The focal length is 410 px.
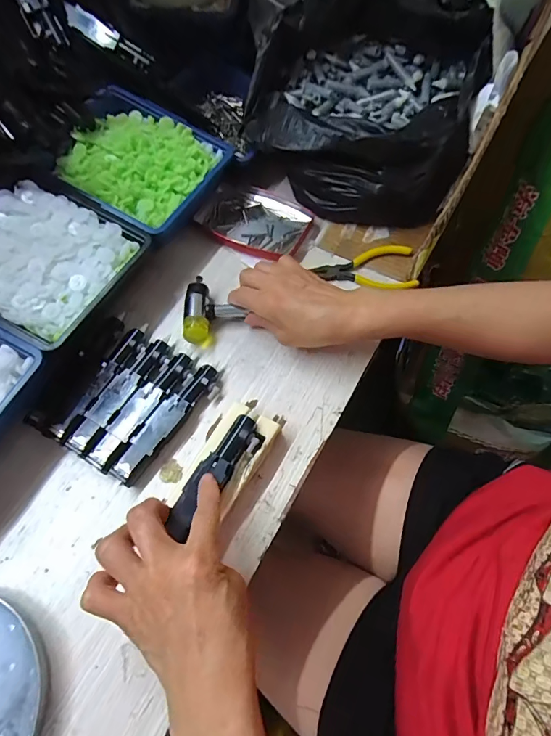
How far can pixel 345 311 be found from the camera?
342 millimetres

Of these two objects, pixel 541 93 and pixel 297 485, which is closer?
pixel 297 485

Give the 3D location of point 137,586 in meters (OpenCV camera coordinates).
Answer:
(-0.079, 0.125, 0.234)

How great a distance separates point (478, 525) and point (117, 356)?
0.352 meters

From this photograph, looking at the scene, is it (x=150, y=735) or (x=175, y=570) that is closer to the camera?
(x=175, y=570)

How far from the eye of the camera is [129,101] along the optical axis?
452mm

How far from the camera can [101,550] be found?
250mm

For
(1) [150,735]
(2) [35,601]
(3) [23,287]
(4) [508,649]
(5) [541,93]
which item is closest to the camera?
(4) [508,649]

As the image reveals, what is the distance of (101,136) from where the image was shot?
0.436m

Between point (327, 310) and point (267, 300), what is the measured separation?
0.170 ft

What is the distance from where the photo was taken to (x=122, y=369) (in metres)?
0.370

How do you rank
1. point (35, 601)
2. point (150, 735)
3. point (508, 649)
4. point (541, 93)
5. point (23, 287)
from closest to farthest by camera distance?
point (508, 649) < point (150, 735) < point (35, 601) < point (23, 287) < point (541, 93)

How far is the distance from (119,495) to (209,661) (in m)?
0.163

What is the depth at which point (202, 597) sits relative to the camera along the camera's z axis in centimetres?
22.5

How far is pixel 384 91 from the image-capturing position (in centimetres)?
45.6

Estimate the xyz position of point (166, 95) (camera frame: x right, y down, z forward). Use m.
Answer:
(-0.125, -0.311, 0.470)

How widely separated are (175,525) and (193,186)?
0.323m

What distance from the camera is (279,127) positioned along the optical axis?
412 mm

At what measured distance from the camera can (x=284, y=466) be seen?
0.346 m

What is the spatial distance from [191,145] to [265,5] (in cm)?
18.4

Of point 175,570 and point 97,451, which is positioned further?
point 97,451

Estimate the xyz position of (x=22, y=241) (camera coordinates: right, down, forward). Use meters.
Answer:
(-0.233, -0.117, 0.379)

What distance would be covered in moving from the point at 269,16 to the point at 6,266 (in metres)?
0.396
